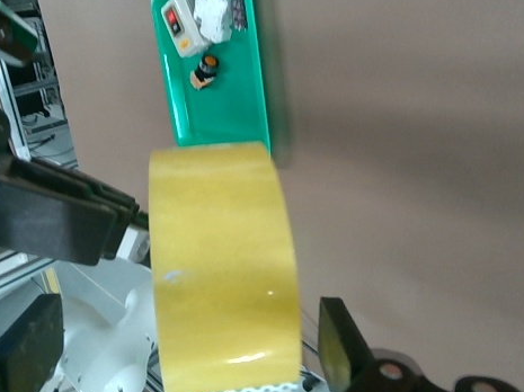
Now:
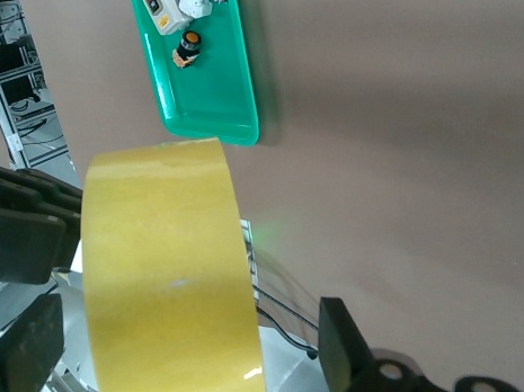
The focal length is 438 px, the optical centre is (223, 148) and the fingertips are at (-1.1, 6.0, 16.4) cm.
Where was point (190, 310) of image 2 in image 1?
[240, 282]
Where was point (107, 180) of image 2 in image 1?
[169, 171]
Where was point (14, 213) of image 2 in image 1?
[74, 199]
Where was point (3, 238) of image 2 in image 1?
[65, 220]
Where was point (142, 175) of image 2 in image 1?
[198, 168]
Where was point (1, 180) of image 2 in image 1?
[56, 173]
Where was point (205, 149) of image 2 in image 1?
[251, 150]
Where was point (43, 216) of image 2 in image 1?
[96, 205]
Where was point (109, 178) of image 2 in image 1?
[170, 169]
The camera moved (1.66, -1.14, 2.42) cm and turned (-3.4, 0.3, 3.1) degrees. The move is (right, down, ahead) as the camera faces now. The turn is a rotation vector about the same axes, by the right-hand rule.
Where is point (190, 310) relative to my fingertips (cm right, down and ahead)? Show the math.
In image 1: (240, 282)
Lens distortion: small
Without the rotation = (240, 282) rotated by (3.4, -0.3, -3.1) degrees = (244, 253)
Shift in y = 253 - 310 = -57 px
Pixels from centre = 253 - 148 = 105 px
Depth = (focal length · move down - pixels from centre · move ahead) / shift = (438 · (-1.14) - 105 · 2.42) / (-57) = (-499.32 - 254.1) / (-57) = -753.42 / (-57) = 13.2 cm
Right of the camera = (x - centre x) · depth / focal length = (190 - 223) · 13.2 / 438 = -1.0 cm
Down from the camera = (y - centre y) · depth / focal length = (310 - 148) · 13.2 / 438 = 4.9 cm
Offset = (right, down, depth) - fingertips = (-1.0, 4.9, 13.2) - (-1.1, 6.0, 16.4) = (0.1, -1.1, -3.2) cm
If I closed now, would that point be between the fingertips? maybe
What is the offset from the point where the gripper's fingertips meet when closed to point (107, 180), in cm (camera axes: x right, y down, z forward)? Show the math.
In image 1: (169, 171)
Lens distortion: small
Without the rotation = (169, 171) rotated by (3.4, -0.3, -3.1) degrees = (167, 148)
Shift in x = 167 - 107 = 60 px
Pixels from centre = 167 - 223 = -56 px
Depth = (focal length · move right - pixels from centre · move ahead) / shift = (438 · 1.66 - (-56) · 2.42) / 60 = (727.08 - (-135.52)) / 60 = 862.6 / 60 = 14.4 cm
Right of the camera = (x - centre x) · depth / focal length = (107 - 223) · 14.4 / 438 = -3.8 cm
Down from the camera = (y - centre y) · depth / focal length = (180 - 148) · 14.4 / 438 = 1.1 cm
Offset = (right, down, depth) - fingertips = (-3.8, 1.1, 14.4) - (-1.1, 6.0, 16.4) = (-2.7, -4.9, -2.0) cm
If I closed now, would that point be between the fingertips? no
